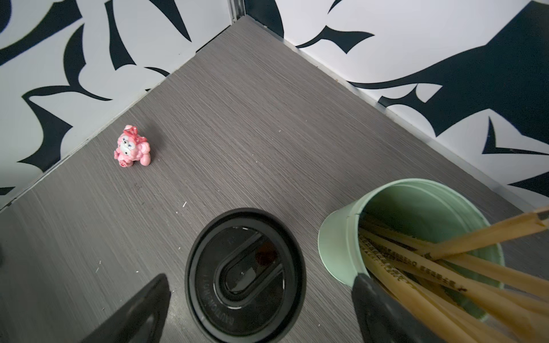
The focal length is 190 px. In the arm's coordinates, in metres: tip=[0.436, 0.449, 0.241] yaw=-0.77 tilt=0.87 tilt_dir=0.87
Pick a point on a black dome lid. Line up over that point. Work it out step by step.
Black dome lid: pixel (245, 275)
Where the gripper would land: (269, 276)
Offset right in the image ≈ -0.017 m
Offset up in the image ≈ 0.000 m
Image right, in the arm's axes = (cos(yaw), sin(yaw)) = (cos(-0.77), sin(-0.77)) = (0.718, -0.696)
Image up, in the arm's axes = (-sin(yaw), cos(yaw)) = (0.696, 0.718)
Move = offset right × image right + offset up × image up = -0.017 × (0.718, -0.696) + 0.000 × (0.696, 0.718) = (-0.012, 0.012) m
Goal = tip + move = (0.436, 0.449) + (-0.012, 0.012) = (0.424, 0.461) m
Distance to move = √((-0.012)² + 0.012²) = 0.017 m
Lined up already (within 0.02 m)? 0.017 < 0.02, so yes
